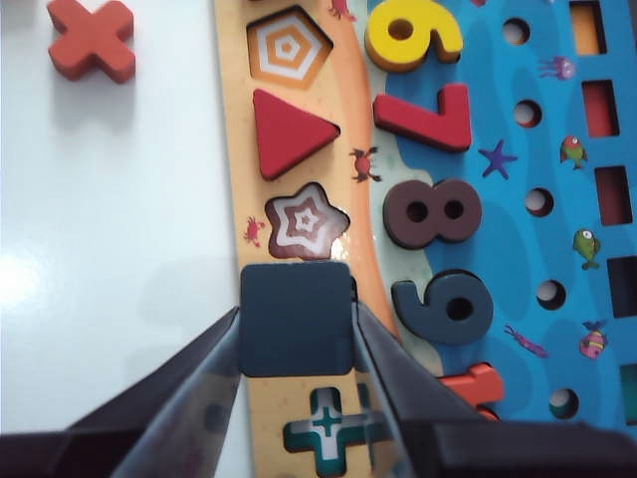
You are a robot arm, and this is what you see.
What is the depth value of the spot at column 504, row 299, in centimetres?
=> I'd say 17.0 centimetres.
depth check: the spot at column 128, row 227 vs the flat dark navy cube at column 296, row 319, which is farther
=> I'd go with the spot at column 128, row 227.
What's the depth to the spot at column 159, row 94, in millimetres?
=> I'd estimate 169 millimetres.
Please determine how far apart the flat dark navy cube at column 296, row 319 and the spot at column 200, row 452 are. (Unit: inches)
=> They're about 1.5 inches apart.
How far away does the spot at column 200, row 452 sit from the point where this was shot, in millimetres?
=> It's about 86 millimetres away.
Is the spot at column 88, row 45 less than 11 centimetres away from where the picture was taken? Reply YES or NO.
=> NO
